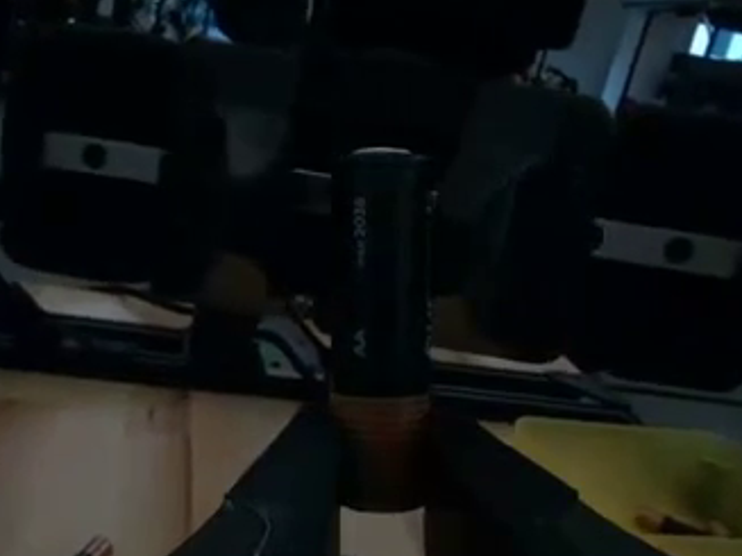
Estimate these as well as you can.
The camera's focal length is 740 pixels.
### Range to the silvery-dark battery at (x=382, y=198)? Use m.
The silvery-dark battery at (x=382, y=198) sits about 0.110 meters away.

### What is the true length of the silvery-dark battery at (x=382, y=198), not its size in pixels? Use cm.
It comes to about 5.3 centimeters.

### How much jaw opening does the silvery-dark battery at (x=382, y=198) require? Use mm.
Roughly 14 millimeters.

